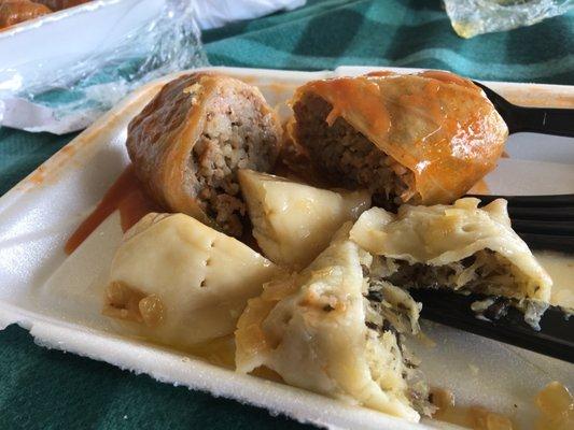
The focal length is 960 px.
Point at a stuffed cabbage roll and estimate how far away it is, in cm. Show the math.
Position in the image: (399, 133)
Edges: (293, 123), (502, 146)
Size in the image = √((502 - 293)² + (146 - 123)²) = 210 px
Physical size ≈ 6.8 cm
Depth = focal length · physical size / size in the image = 960 · 6.8 / 210 = 31.1 cm
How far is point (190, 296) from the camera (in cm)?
28.5
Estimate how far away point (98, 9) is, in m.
0.45
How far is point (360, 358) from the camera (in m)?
0.25
